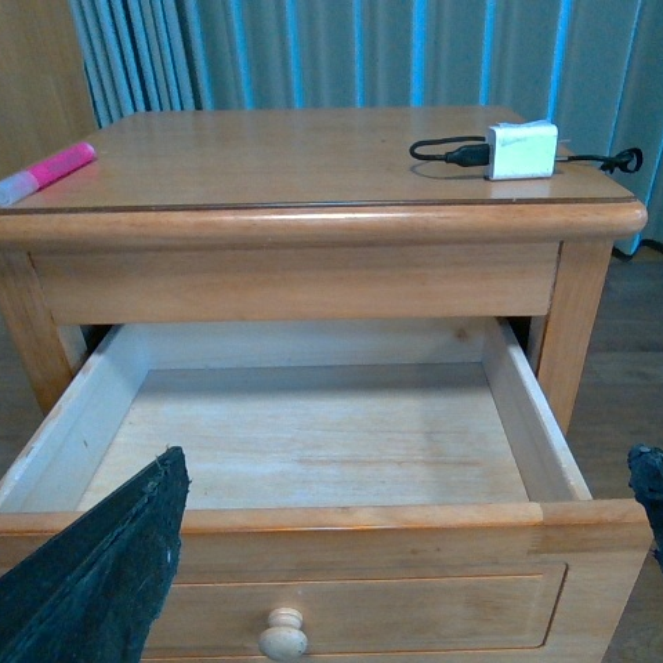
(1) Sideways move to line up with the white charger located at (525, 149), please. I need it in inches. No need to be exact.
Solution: 4 right
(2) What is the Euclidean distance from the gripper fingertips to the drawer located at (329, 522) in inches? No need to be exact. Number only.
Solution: 7
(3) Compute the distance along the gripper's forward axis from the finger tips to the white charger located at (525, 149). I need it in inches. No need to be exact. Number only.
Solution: 13
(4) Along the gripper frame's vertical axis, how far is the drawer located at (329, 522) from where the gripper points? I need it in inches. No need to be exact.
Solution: 5 down
